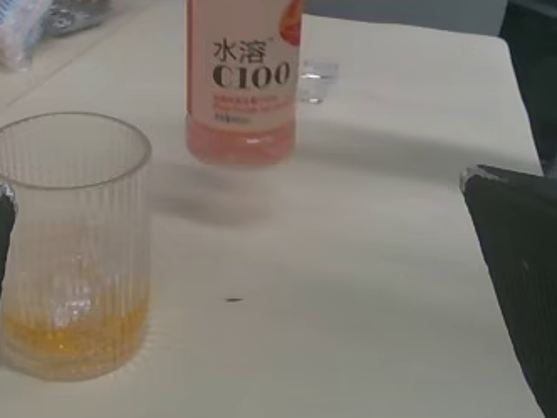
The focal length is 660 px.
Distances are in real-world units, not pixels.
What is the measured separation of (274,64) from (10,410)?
0.673ft

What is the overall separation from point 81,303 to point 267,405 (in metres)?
0.09

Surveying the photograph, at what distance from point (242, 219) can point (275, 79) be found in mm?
85

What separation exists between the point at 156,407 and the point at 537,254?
21.5cm

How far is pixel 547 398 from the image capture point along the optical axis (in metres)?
0.09

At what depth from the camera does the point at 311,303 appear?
334mm

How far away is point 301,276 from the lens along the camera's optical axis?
350mm

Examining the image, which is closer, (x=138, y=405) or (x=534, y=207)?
(x=534, y=207)

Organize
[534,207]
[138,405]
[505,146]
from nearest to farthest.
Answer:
[534,207] < [138,405] < [505,146]

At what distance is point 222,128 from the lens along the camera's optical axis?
0.36 m

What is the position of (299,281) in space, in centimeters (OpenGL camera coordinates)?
(0.9, -3.6, -34.6)

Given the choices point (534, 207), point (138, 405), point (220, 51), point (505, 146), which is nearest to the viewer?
point (534, 207)

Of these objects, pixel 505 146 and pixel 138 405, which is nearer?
pixel 138 405

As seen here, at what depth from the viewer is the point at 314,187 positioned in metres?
0.43

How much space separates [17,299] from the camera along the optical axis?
0.25m

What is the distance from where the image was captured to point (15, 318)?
10.20 inches

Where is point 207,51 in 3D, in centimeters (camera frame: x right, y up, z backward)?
(-3.7, 8.2, -33.8)

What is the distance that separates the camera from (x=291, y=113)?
371 mm

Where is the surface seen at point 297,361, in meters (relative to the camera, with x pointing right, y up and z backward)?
(0.007, -0.066, -0.300)

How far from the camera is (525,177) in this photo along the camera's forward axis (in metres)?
0.09

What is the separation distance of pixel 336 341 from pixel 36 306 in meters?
0.14

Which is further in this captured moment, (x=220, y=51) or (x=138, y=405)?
(x=220, y=51)

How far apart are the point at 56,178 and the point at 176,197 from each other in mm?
121
